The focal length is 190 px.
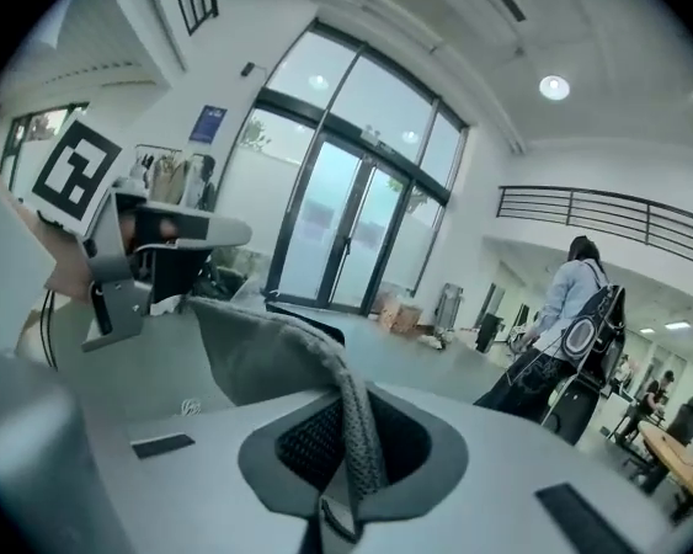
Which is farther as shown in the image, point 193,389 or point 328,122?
point 328,122

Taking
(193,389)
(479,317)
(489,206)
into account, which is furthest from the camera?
(479,317)

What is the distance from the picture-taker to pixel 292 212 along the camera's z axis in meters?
2.449

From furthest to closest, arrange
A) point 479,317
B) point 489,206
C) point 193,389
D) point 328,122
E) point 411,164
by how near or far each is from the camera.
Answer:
point 479,317, point 489,206, point 411,164, point 328,122, point 193,389

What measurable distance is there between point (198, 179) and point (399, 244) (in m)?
2.974

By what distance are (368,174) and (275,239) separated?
1.679 metres

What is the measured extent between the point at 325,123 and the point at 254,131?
3.108 feet

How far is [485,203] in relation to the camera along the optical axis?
3.398 meters

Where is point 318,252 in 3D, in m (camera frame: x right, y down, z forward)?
(-0.418, -0.355, 2.746)

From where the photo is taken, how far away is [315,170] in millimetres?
2400

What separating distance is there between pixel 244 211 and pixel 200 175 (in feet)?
2.521

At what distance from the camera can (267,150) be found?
2130mm

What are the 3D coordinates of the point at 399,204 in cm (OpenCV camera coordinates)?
(87.4, -121.7, 297.6)

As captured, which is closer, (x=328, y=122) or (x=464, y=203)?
(x=328, y=122)

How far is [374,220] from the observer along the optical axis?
2.928 meters

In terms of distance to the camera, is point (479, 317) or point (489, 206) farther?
point (479, 317)

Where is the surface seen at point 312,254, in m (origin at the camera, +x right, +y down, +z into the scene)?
(-0.505, -0.335, 2.721)

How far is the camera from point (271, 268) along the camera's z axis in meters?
2.554

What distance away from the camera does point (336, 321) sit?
2.705m

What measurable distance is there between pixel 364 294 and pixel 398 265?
81.5cm

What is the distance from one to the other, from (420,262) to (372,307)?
1.292 metres

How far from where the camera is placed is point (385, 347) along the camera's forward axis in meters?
2.375

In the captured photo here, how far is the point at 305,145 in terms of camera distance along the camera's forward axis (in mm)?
2270
